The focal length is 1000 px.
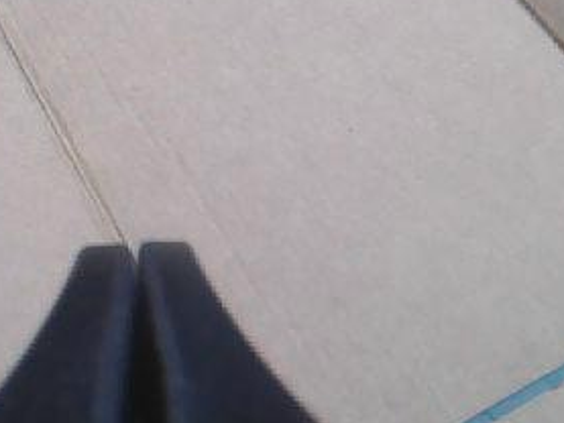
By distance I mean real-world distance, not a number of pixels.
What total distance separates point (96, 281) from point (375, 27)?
261 millimetres

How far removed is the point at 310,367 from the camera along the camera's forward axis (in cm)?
30.0

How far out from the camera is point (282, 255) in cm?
31.2

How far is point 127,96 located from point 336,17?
0.264 ft

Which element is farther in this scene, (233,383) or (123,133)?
(123,133)

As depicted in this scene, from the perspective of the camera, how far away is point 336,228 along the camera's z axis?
1.047 ft

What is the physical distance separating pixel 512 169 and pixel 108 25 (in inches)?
5.44

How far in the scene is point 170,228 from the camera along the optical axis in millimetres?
307

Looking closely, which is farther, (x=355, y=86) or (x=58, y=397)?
(x=355, y=86)

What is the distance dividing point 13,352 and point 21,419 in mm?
208

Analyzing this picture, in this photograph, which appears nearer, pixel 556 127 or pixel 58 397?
pixel 58 397

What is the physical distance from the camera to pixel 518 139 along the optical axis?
1.130 ft

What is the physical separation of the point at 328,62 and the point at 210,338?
0.255 m

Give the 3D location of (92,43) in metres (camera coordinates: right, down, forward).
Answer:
(-0.062, -0.055, 0.326)

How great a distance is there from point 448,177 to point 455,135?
1.6cm

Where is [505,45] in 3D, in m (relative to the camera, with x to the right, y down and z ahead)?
(0.076, -0.058, 0.358)

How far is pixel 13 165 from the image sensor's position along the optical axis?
303 millimetres

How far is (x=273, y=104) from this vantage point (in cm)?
33.1

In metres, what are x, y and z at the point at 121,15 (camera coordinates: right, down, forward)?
(-0.053, -0.066, 0.333)

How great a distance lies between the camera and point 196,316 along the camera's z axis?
0.099 metres

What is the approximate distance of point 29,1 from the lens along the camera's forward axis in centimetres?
32.7
